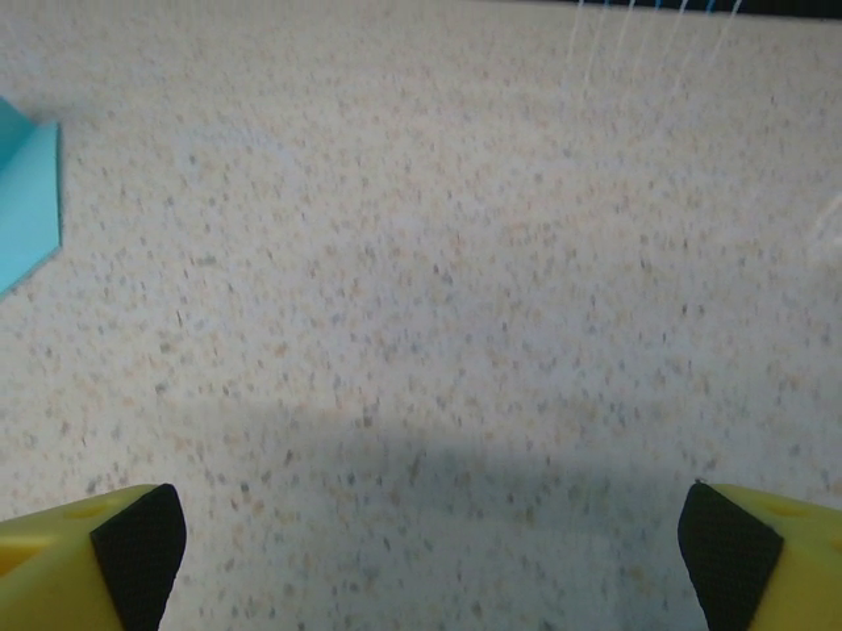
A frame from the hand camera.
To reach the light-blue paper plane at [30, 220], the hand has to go left.
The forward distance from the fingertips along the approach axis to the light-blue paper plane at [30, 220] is 15.8 cm.
